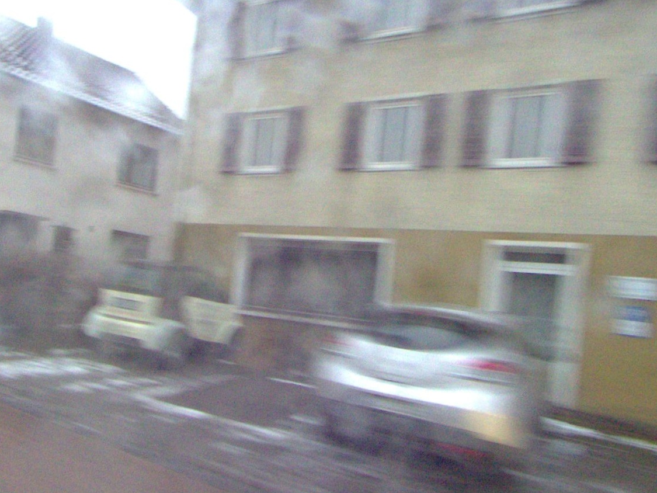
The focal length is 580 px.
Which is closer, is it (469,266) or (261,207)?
(469,266)

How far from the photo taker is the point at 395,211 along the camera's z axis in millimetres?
10495

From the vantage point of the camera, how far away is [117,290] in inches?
329

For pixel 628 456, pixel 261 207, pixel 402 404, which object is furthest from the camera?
pixel 261 207

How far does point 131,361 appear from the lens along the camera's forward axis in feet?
27.1

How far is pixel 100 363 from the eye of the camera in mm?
8008

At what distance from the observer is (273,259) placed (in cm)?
1211

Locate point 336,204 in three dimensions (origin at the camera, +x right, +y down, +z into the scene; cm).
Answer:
(12, -76, 1101)

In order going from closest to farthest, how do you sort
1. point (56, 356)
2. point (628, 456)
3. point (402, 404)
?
point (402, 404) < point (628, 456) < point (56, 356)

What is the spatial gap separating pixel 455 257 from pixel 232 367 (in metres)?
4.09

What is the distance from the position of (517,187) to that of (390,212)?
2060 mm

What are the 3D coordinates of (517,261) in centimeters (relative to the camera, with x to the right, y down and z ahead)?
(301, 26, 989)

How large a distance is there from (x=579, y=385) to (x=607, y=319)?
3.32 feet

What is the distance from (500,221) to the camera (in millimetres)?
9728

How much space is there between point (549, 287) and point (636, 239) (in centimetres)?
136

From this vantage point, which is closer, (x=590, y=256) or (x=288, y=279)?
(x=590, y=256)

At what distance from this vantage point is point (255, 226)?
11.7 meters

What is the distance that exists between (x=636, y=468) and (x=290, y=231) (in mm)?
6847

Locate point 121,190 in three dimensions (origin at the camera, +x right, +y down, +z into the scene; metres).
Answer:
(-6.41, -1.68, 17.31)

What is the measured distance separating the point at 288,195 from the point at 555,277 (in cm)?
493

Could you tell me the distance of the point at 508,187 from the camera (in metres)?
9.74

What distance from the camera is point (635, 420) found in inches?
341

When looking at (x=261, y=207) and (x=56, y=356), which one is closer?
(x=56, y=356)
